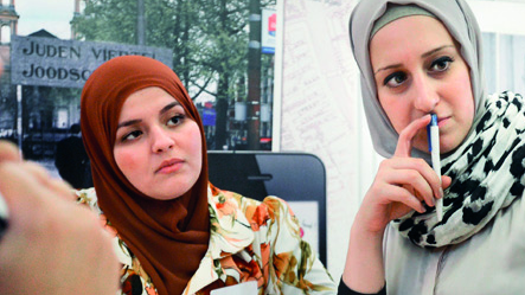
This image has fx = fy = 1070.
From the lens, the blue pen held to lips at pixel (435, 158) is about 1.30 m away.
